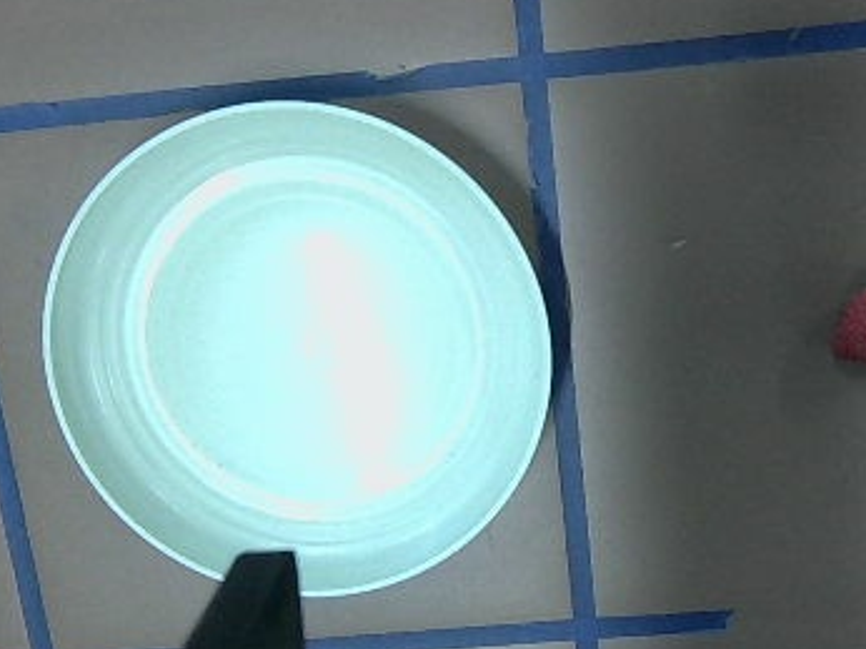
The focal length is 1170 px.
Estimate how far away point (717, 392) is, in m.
0.47
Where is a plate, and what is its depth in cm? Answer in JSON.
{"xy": [299, 339], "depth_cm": 46.4}
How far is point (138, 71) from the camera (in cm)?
44.6
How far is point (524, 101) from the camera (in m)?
0.45
